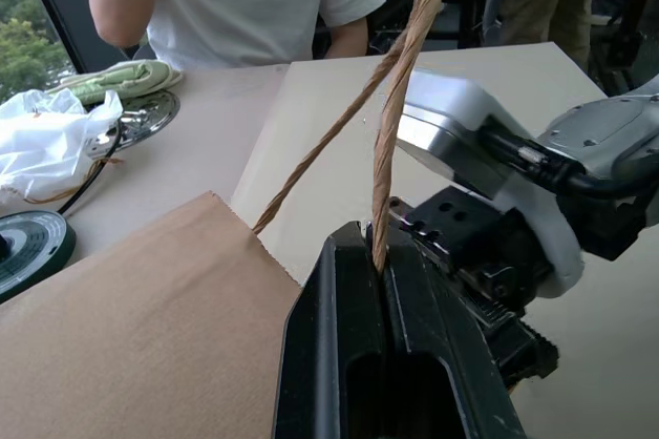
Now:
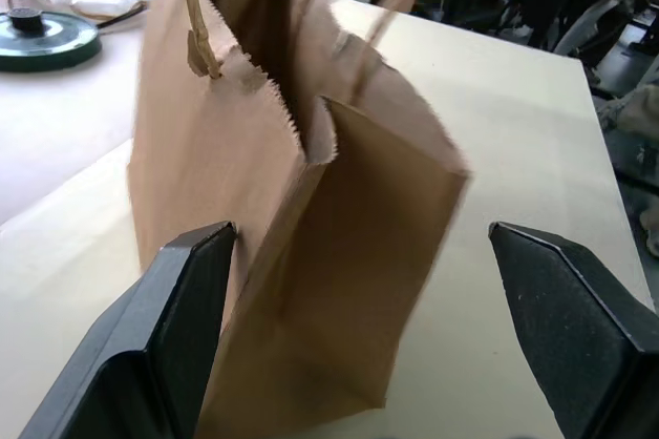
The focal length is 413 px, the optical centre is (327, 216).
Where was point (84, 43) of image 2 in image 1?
[59, 243]
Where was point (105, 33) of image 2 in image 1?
[71, 213]
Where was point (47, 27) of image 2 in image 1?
[10, 242]
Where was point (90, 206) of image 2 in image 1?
out of view
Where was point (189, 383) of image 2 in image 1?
on the gripper
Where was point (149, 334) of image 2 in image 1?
on the gripper
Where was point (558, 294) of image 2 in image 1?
on the gripper
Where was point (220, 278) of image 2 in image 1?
on the gripper
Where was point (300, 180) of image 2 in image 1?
moved
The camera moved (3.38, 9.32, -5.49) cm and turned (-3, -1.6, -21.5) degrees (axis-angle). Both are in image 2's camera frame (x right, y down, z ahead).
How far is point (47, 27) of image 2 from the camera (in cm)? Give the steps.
Match in image 1: (10, 242)
Lens distortion: small
Without the rotation = (10, 242) rotated by (3, 1.6, 21.5) degrees = (42, 107)
Parallax in y = 107 − 27 = 80 px
Pixels from centre = 107 − 216 = -109 px
Depth = (focal length × move down − pixels from centre × move ahead) / parallax = (413 × 9.32 − (-109) × (-5.49)) / 80 = (3849.16 − 598.41) / 80 = 3250.75 / 80 = 40.6 cm
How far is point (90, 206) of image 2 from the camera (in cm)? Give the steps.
Match in image 1: out of view, so can't triangulate
Estimated depth ≈ 26.1 cm
